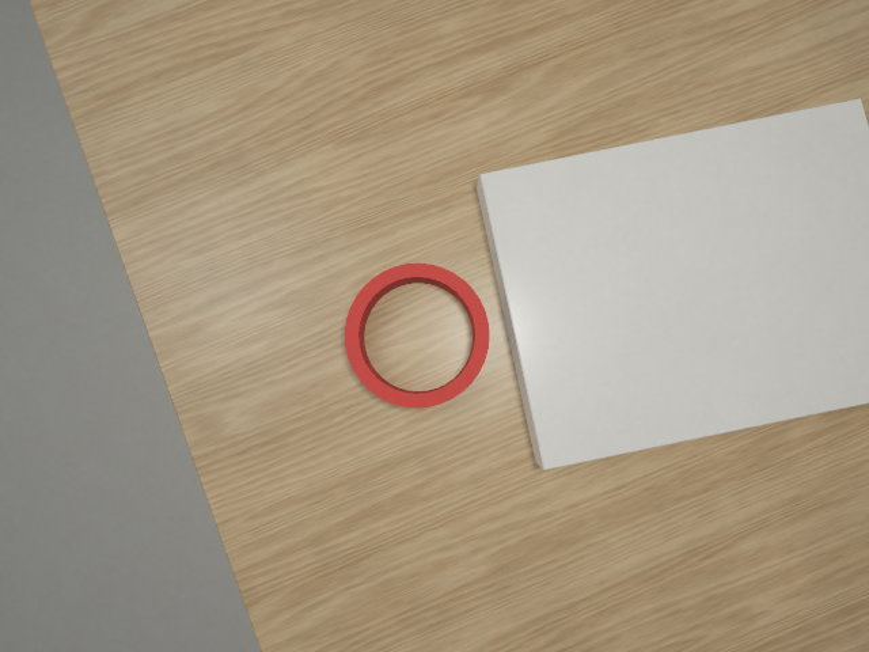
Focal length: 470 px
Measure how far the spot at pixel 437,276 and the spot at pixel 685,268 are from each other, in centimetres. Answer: 16.1 cm
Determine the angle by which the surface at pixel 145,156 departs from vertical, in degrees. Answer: 90 deg
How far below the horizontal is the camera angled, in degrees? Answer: 86 deg
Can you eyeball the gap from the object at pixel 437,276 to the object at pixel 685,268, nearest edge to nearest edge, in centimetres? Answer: 1.5 cm
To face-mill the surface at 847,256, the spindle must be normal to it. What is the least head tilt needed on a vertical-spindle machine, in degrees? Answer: 0 deg
